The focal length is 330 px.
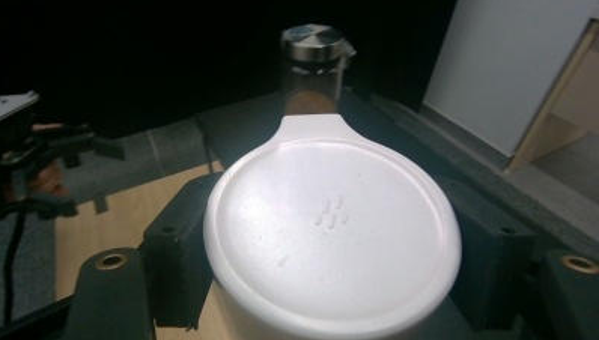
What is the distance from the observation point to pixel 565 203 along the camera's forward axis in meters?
1.49

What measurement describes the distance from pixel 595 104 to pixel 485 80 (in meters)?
0.45

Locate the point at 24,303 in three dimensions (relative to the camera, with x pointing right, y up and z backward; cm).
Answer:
(-100.3, -48.7, -115.2)

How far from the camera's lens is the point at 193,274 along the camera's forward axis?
0.07m

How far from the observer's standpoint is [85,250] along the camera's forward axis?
0.54m

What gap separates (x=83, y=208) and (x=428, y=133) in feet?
5.72

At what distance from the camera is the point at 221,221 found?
77 millimetres

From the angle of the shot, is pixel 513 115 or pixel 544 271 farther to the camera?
pixel 513 115

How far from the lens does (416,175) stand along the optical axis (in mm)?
93

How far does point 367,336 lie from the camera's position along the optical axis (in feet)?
0.20

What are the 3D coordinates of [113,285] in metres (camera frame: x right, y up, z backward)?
(-0.034, -0.021, -0.059)

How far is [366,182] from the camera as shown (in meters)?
0.09

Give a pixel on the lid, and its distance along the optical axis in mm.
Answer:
(331, 238), 76 mm

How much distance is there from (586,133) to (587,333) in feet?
7.97

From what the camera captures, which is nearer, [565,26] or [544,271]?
[544,271]

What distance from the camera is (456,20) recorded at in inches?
65.31

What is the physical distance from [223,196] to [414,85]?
1.92m

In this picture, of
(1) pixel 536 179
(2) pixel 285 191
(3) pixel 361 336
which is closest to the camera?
(3) pixel 361 336
